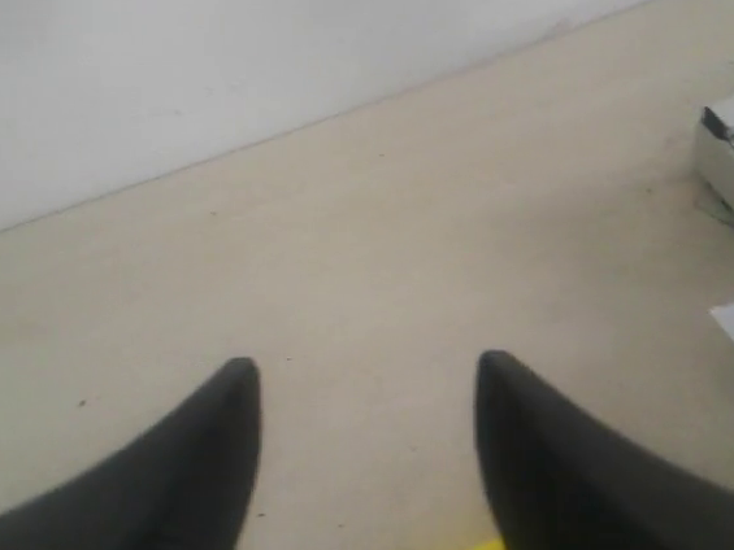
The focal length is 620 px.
Farther one, the point at column 648, row 142 or the point at column 153, row 509? Use a full sentence. -> Of the point at column 648, row 142 and the point at column 153, row 509, the one farther from the camera is the point at column 648, row 142.
Tell me the distance from the viewpoint to the point at column 31, row 519. Use a full sentence. -> Measured from the camera, the point at column 31, row 519 is 6.8 cm away.
Please estimate how far the point at column 139, row 394 lies from the point at column 381, row 265. Use a full sentence. -> In the real scene, the point at column 139, row 394 and the point at column 381, row 265 are separated by 27.7 cm, point to point.
